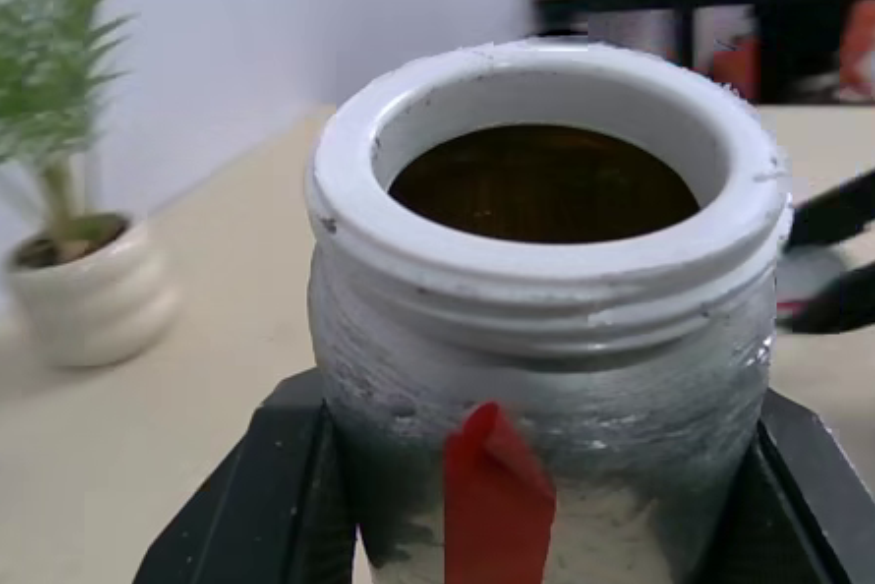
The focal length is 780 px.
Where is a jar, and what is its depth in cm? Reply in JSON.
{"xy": [590, 378], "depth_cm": 5.8}
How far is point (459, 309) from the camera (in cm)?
5.6
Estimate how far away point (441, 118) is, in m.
0.075
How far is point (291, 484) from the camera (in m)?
0.068
